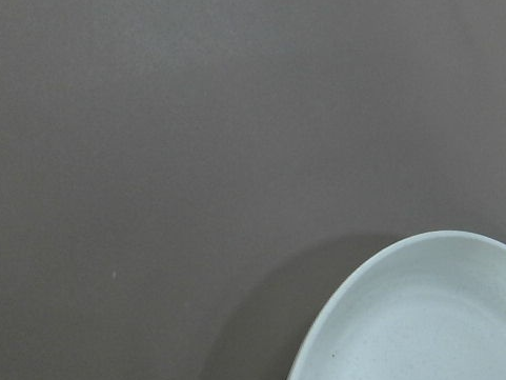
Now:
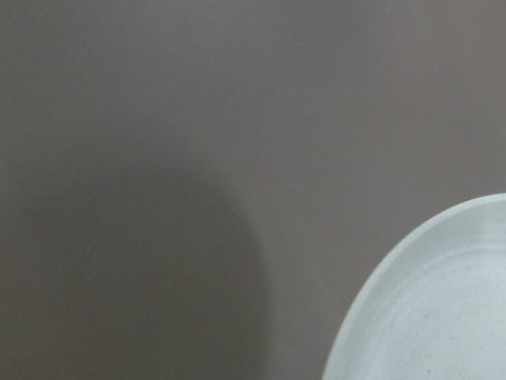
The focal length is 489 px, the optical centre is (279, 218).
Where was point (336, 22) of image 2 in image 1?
out of view
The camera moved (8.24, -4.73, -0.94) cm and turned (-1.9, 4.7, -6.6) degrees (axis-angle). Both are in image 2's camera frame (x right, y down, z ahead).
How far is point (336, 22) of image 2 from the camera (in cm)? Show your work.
Same point in image 1: out of view, so can't triangulate
Estimated depth ≈ 34.0 cm
